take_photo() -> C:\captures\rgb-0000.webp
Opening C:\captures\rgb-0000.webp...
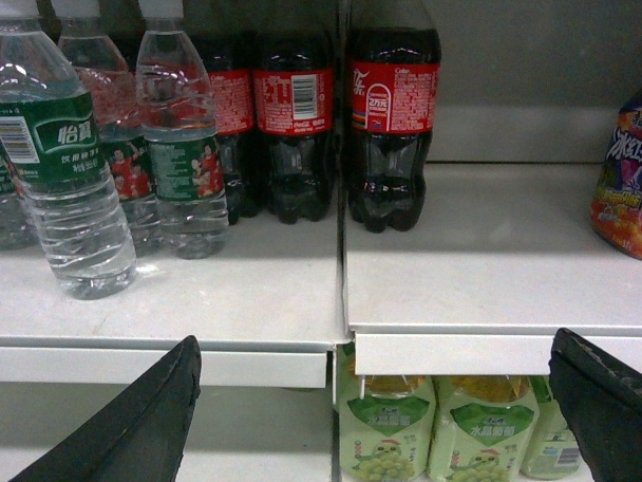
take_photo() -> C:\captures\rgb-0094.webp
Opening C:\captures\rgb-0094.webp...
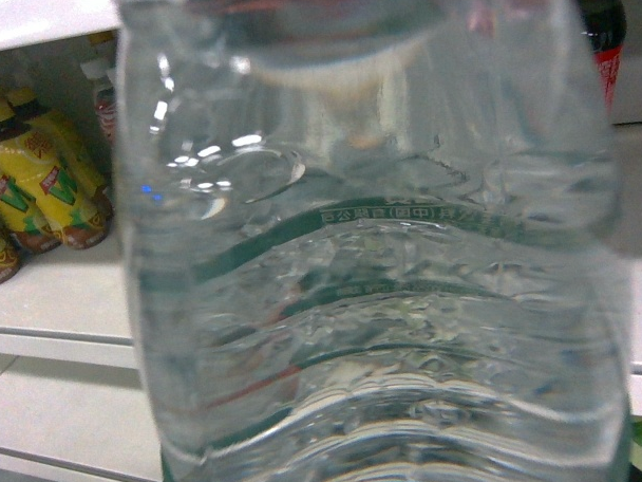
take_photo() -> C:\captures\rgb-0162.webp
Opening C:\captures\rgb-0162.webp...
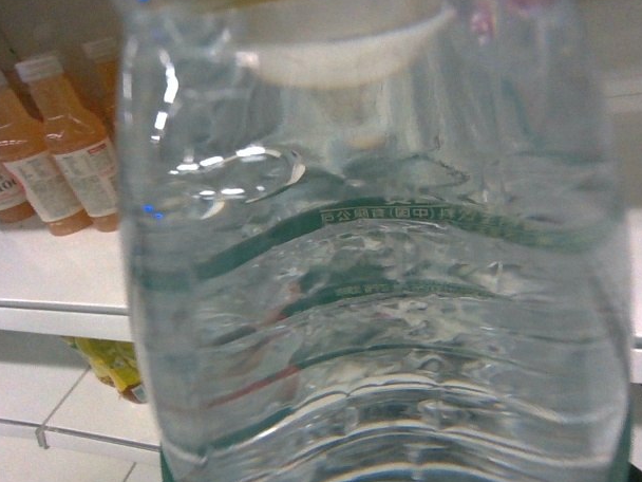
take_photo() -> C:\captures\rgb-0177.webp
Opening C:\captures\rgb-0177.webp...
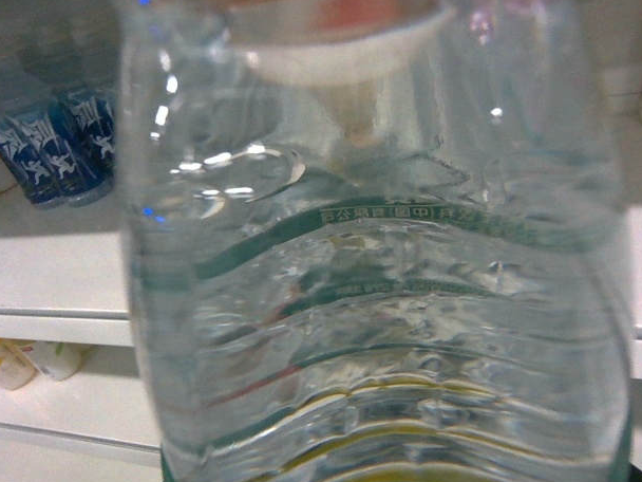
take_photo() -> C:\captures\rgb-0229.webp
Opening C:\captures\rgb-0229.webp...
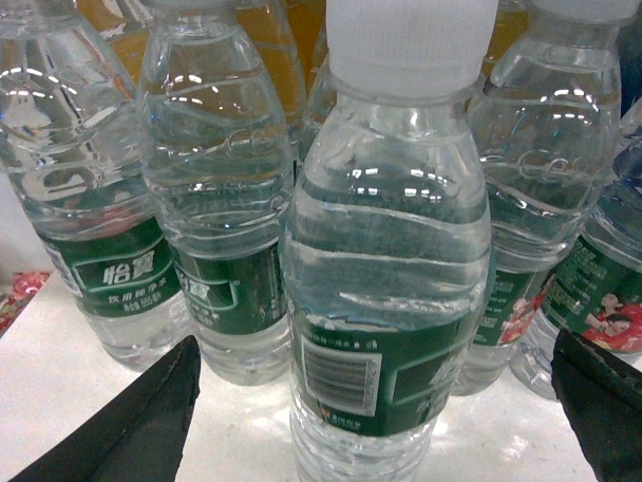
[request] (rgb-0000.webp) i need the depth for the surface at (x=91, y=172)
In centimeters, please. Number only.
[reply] 31.0
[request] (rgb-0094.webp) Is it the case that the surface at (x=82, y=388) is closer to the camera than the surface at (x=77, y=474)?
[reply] no
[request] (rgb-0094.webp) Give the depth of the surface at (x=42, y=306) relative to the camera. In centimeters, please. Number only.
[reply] 51.4
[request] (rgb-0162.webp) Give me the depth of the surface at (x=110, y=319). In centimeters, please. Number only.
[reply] 39.5
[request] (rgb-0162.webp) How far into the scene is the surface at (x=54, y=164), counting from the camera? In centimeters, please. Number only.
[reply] 52.4
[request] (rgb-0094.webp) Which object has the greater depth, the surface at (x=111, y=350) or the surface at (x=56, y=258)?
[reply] surface at (x=56, y=258)
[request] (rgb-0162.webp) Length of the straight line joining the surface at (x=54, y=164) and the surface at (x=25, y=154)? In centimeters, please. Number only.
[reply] 2.9
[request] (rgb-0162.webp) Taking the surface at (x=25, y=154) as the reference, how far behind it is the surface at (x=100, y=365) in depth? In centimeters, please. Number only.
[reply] 11.2
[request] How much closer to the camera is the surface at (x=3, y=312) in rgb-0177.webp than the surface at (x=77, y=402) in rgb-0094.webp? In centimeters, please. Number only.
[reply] 24.8
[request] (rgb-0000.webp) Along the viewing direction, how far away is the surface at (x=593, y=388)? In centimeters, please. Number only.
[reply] 8.1
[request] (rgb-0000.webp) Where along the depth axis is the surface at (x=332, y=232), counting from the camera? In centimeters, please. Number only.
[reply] 45.3
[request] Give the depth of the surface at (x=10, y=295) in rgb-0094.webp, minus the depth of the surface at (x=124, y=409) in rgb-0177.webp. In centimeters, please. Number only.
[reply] -14.5
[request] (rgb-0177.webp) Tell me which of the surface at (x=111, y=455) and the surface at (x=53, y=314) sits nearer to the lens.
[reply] surface at (x=53, y=314)
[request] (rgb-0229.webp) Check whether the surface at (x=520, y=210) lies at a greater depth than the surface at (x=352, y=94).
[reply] yes
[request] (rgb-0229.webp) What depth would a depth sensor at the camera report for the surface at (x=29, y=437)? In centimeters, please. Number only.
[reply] 23.9
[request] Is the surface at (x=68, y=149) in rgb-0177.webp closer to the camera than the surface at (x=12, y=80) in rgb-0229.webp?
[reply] no
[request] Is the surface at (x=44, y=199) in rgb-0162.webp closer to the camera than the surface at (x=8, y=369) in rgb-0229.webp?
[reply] no
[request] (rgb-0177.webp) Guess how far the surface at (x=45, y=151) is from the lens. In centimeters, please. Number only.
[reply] 60.2
